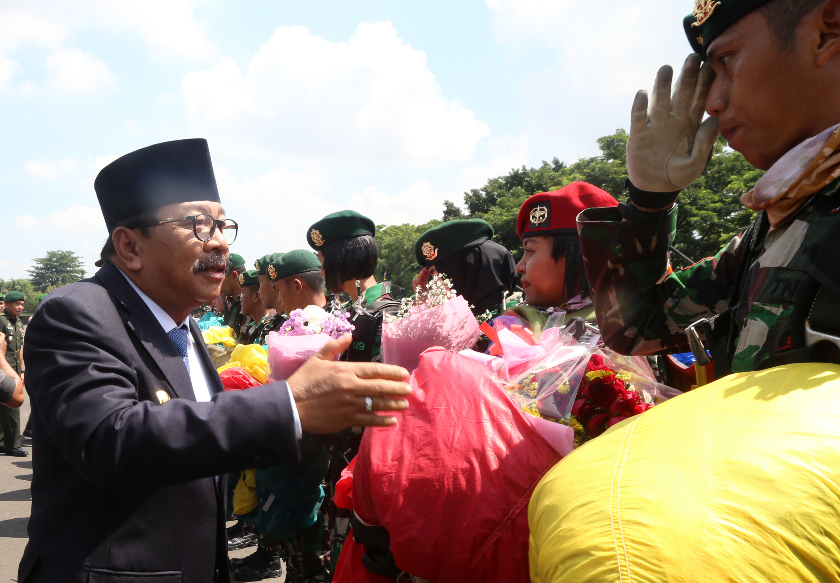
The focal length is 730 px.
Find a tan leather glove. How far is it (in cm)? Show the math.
Location: (672, 130)
Edge pixels: (654, 191), (695, 53)
Size in pixels = sqrt((695 - 654)^2 + (191 - 53)^2) = 144 px
Real size: about 21.6 cm
Depth = focal length * real size / size in pixels = 730 * 21.6 / 144 = 109.5 cm
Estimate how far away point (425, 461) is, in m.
1.051
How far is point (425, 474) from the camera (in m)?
1.039
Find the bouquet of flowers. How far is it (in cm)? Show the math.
Location: (586, 390)
Edge pixels: (506, 388), (680, 393)
Size in pixels = sqrt((680 - 506)^2 + (393 - 388)^2) = 174 px
Real size: about 27.8 cm
Depth = focal length * real size / size in pixels = 730 * 27.8 / 174 = 116.6 cm
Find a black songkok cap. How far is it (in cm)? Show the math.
Location: (155, 180)
Edge pixels: (97, 196), (211, 163)
Size in pixels = sqrt((211 - 97)^2 + (196 - 163)^2) = 119 px
Real size: about 22.7 cm
Depth = focal length * real size / size in pixels = 730 * 22.7 / 119 = 139.3 cm
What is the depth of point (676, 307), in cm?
117.5
